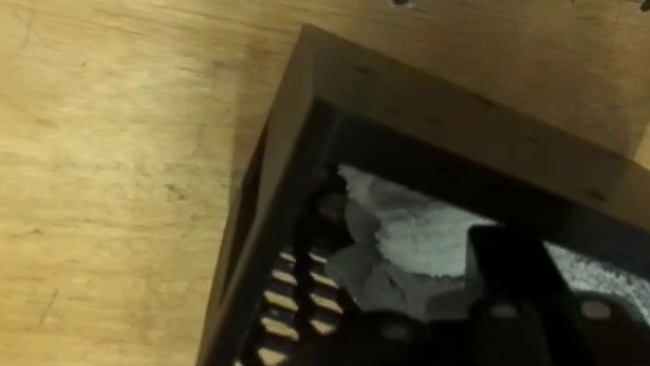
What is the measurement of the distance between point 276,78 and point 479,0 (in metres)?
0.077

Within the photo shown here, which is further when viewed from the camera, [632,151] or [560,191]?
[632,151]

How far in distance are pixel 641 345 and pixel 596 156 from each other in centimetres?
14.6

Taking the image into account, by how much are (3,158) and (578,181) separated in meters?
0.201

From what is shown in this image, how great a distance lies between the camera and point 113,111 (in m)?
0.279

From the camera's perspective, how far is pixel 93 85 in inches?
10.86

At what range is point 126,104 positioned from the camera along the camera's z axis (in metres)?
0.278

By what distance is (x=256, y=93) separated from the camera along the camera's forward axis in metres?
0.279

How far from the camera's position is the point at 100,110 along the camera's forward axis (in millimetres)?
279

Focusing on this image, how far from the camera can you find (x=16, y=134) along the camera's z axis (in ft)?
0.919

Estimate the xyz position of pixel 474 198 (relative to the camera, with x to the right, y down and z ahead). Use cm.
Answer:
(3.0, 0.3, 15.6)

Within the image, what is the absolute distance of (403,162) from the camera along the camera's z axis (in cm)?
15.3

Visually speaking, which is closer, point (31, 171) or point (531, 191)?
point (531, 191)

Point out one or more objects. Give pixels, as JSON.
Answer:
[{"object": "white towel", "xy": [432, 236]}]

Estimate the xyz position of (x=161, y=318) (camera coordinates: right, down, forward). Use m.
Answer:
(-0.063, 0.052, 0.304)

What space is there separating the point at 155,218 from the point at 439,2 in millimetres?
130

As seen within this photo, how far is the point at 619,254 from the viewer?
16.2 cm
